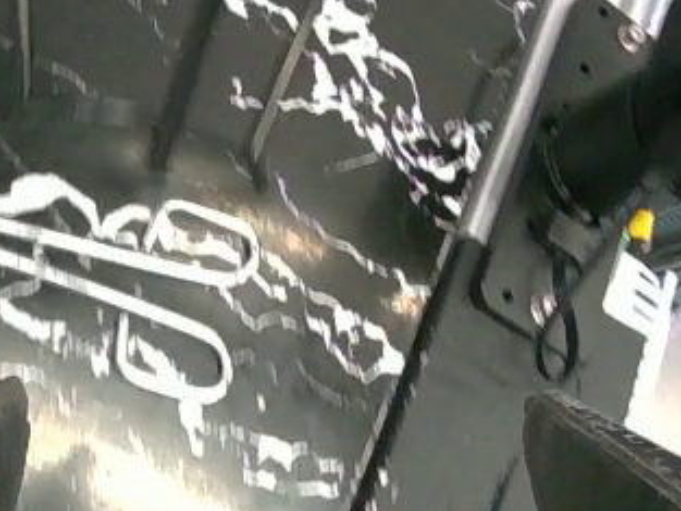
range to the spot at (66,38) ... 342 mm
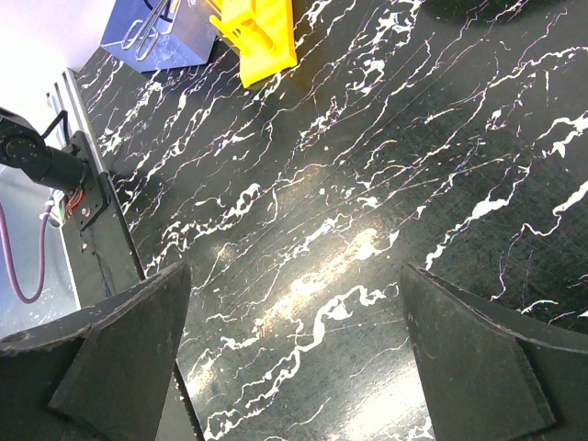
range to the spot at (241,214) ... 423 mm
